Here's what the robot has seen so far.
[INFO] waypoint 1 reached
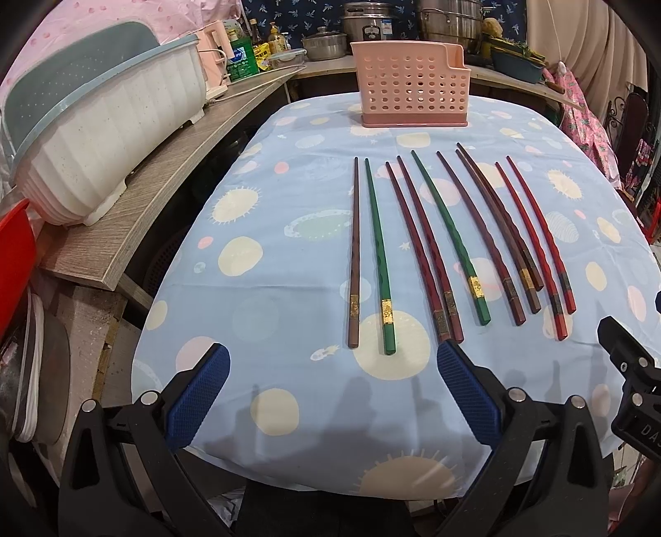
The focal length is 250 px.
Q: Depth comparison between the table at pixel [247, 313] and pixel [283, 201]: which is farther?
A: pixel [283, 201]
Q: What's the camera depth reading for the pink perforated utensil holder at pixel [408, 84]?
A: about 29.7 cm
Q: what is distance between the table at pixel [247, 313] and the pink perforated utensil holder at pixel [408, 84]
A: about 37.8 cm
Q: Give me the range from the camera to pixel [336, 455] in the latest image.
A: about 12.7 cm
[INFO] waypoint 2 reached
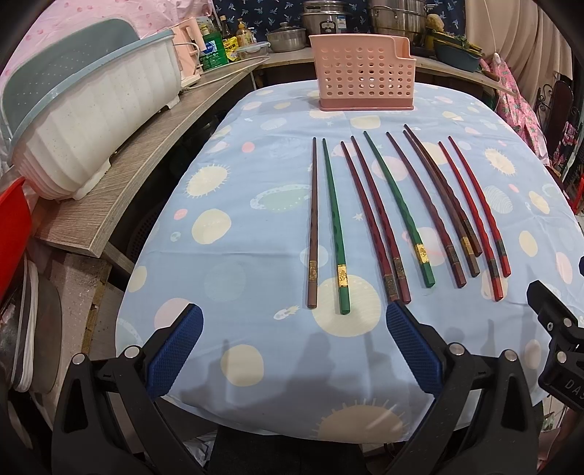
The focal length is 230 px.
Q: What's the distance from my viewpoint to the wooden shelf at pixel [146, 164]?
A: about 24.0 cm
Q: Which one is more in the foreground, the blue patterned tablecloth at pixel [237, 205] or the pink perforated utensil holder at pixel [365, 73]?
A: the blue patterned tablecloth
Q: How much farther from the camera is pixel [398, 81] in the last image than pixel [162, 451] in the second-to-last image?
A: 25.4 cm
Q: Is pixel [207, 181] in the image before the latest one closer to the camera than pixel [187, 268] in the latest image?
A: nope
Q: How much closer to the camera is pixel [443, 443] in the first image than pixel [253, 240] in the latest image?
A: 9.6 cm
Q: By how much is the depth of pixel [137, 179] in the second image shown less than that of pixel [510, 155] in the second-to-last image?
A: 4.6 cm
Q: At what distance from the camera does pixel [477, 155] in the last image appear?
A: about 23.7 cm
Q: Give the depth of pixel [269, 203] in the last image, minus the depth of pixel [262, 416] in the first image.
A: 9.3 cm
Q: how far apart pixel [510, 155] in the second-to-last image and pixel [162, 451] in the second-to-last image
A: about 43.6 cm
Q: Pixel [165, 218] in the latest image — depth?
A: about 26.0 cm
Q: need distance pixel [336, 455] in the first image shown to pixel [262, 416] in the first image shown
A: about 5.6 cm
